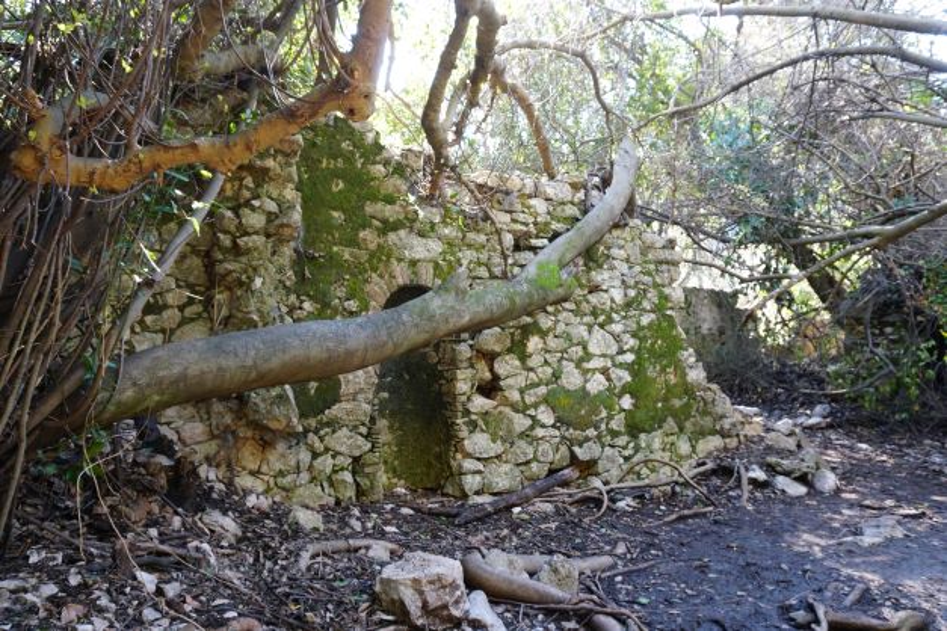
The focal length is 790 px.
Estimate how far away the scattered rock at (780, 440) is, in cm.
702.7
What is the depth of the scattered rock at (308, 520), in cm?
416.4
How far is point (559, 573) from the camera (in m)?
3.814
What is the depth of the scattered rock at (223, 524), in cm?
378.7
